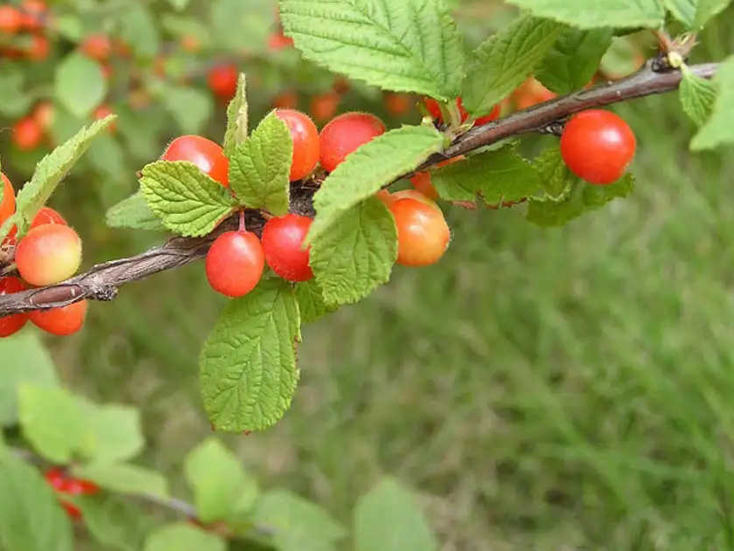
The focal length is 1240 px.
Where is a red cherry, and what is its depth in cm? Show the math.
Location: (598, 146)
Endpoints: (571, 117), (623, 175)
Span in pixels = √((623 - 571)² + (175 - 117)²) = 78 px
Real span ≈ 1.2 cm
Distance = focal length × real span / span in pixels = 1240 × 1.2 / 78 = 19.1 cm
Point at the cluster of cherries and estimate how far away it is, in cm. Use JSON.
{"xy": [30, 261], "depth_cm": 19.2}
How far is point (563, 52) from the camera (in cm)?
20.3
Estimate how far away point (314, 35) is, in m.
0.195
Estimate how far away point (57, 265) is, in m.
0.191
